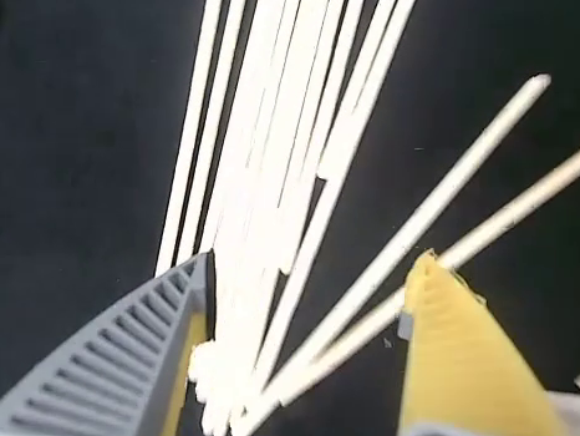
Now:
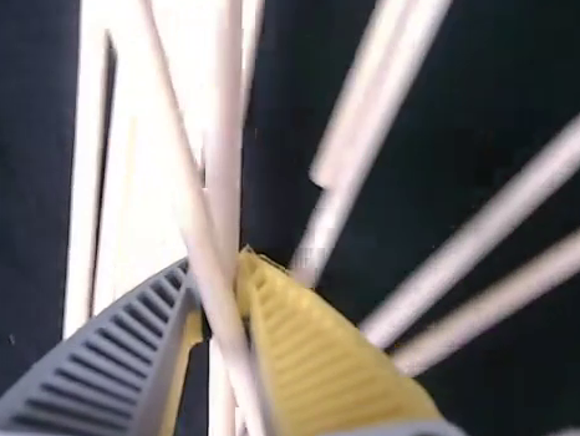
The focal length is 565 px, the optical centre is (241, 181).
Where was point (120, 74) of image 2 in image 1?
[209, 110]
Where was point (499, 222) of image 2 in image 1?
[438, 211]
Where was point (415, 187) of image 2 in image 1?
[383, 185]
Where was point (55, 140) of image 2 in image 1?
[167, 148]
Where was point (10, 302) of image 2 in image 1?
[122, 257]
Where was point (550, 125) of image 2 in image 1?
[462, 147]
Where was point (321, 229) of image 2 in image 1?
[325, 212]
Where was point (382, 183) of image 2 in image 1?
[362, 182]
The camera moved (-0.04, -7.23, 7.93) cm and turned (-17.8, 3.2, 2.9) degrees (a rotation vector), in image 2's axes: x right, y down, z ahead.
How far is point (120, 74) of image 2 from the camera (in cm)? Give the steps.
Match in image 1: (209, 110)
Lens distortion: small
Without the rotation = (209, 110) rotated by (17.8, -3.2, -2.9) degrees = (164, -80)
Shift in y = -80 - 74 = -154 px
Pixels from centre = -80 - 181 = -261 px
Depth = (focal length · move down - pixels from centre · move ahead) / shift = (565 · (-7.23) - (-261) · 7.93) / (-154) = (-4084.95 - (-2069.73)) / (-154) = -2015.22 / (-154) = 13.1 cm
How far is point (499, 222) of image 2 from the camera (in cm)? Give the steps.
Match in image 1: (438, 211)
Lens distortion: small
Without the rotation = (438, 211) rotated by (17.8, -3.2, -2.9) degrees = (406, 24)
Shift in y = 24 - 222 = -198 px
Pixels from centre = 24 - 181 = -157 px
Depth = (focal length · move down - pixels from centre · move ahead) / shift = (565 · (-7.23) - (-157) · 7.93) / (-198) = (-4084.95 - (-1245.01)) / (-198) = -2839.94 / (-198) = 14.3 cm
